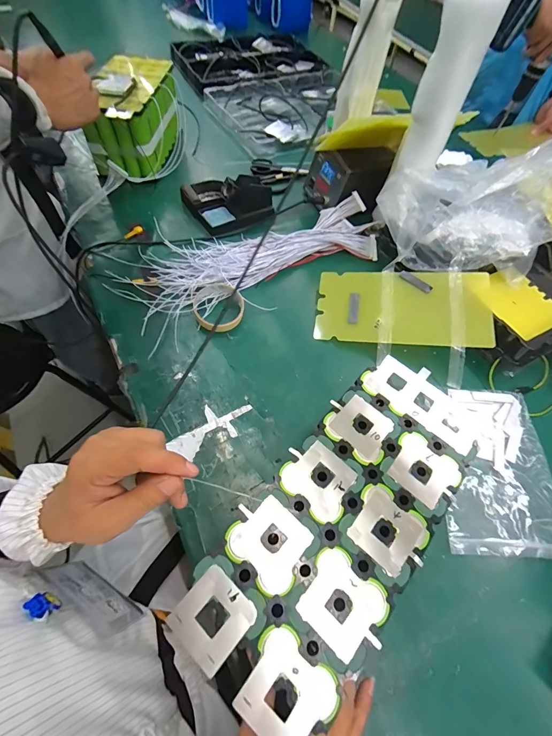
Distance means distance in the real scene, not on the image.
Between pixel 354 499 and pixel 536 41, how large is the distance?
1132 millimetres

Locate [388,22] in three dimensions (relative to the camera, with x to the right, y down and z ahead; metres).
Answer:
(0.197, -0.608, 0.585)

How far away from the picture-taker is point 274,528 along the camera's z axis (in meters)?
0.283

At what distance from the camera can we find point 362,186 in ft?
2.238

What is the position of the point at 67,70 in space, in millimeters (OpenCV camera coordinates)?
(-309, -441, 493)

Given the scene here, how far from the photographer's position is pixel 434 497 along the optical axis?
308 mm

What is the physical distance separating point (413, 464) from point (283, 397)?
0.222 m

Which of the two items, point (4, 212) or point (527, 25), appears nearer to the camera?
point (4, 212)

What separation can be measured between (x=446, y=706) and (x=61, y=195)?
1.013m

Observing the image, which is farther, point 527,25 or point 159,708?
point 527,25

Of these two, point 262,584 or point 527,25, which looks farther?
point 527,25

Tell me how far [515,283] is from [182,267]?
0.591 m

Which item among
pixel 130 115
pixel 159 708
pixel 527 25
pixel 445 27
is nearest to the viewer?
pixel 159 708

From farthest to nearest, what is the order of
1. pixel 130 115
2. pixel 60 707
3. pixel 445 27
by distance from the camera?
pixel 130 115, pixel 445 27, pixel 60 707

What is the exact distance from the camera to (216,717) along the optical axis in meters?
0.395

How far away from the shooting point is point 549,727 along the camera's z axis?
33.5 centimetres

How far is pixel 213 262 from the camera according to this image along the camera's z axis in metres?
0.601

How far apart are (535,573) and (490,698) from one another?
142mm

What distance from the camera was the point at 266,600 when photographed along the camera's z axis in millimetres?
258

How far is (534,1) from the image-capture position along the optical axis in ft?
2.301

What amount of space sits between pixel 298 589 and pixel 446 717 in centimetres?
24.8

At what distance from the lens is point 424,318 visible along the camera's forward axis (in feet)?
1.754

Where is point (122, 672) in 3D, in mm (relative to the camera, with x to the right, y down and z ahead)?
(-136, 270, 295)
